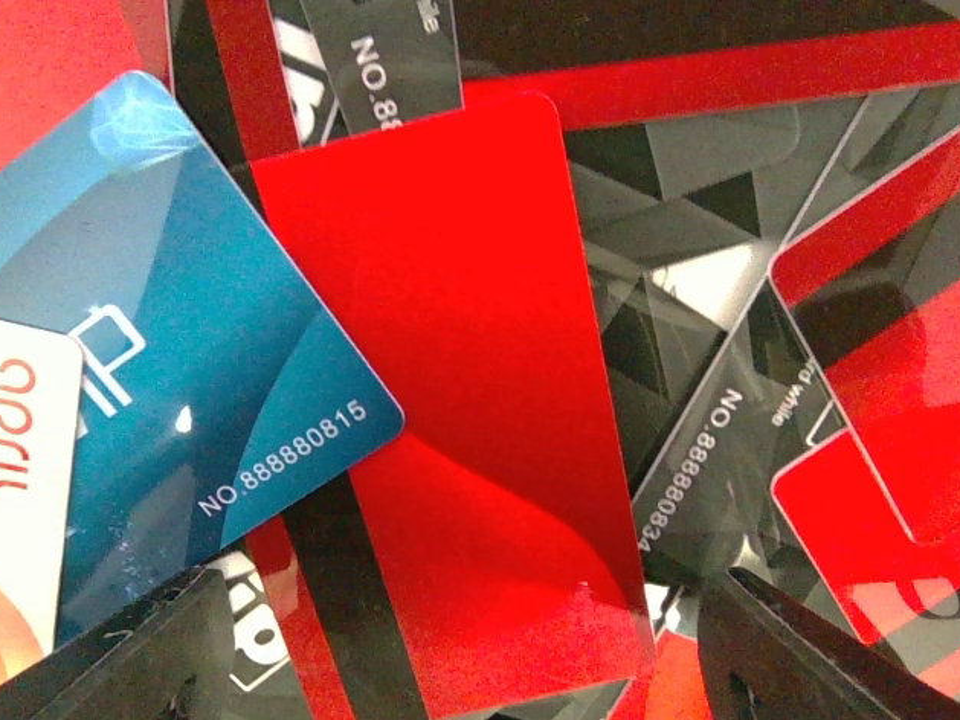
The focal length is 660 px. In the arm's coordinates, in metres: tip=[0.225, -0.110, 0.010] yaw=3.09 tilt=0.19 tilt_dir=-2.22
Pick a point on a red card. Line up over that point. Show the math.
Red card: at (460, 603)
Spot straight below the gripper: (467, 596)
Error right in the image ≈ -0.001 m
Error up in the image ≈ -0.002 m
Image right, in the arm's axes = (cos(yaw), sin(yaw)) = (cos(3.09), sin(3.09)) = (-0.999, 0.052)
Image up, in the arm's axes = (-sin(yaw), cos(yaw)) = (-0.052, -0.999)
Move = error right * image right + error up * image up = -0.001 * (-0.999, 0.052) + (-0.002) * (-0.052, -0.999) = (0.001, 0.002) m
New position = tip + move = (0.225, -0.110) + (0.001, 0.002) = (0.226, -0.108) m
Length of the move = sqrt(0.001^2 + 0.002^2) = 0.002 m
Lined up before the move (within 0.02 m)? 0.002 < 0.02, so yes
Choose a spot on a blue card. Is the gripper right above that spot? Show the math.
Blue card: at (109, 244)
Spot straight below the gripper: (467, 596)
Error right in the image ≈ -0.042 m
Error up in the image ≈ 0.052 m
Image right, in the arm's axes = (cos(yaw), sin(yaw)) = (cos(3.09), sin(3.09)) = (-0.999, 0.052)
Image up, in the arm's axes = (-sin(yaw), cos(yaw)) = (-0.052, -0.999)
Move = error right * image right + error up * image up = -0.042 * (-0.999, 0.052) + 0.052 * (-0.052, -0.999) = (0.039, -0.054) m
New position = tip + move = (0.225, -0.110) + (0.039, -0.054) = (0.264, -0.164) m
Length of the move = sqrt(0.039^2 + (-0.054)^2) = 0.067 m
Lined up (within 0.02 m)? 0.067 >= 0.02, so no
